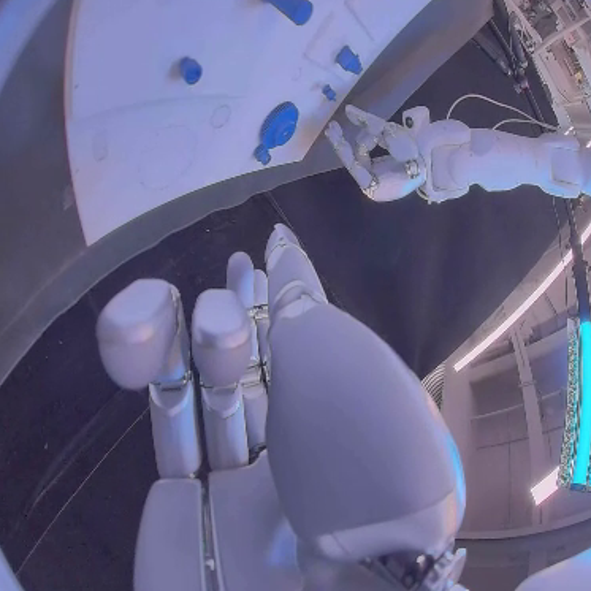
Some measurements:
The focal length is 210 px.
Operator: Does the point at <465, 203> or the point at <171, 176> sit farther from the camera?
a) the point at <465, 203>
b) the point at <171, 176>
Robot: a)
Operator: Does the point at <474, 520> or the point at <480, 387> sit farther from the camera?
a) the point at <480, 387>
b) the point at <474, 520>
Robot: a)
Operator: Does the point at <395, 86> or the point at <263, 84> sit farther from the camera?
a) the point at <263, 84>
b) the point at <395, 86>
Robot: b)
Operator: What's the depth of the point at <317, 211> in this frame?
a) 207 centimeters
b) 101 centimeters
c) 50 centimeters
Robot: b)
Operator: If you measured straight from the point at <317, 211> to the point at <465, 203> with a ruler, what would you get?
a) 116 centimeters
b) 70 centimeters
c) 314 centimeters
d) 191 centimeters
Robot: b)
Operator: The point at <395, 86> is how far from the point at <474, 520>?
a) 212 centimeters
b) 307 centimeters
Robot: b)
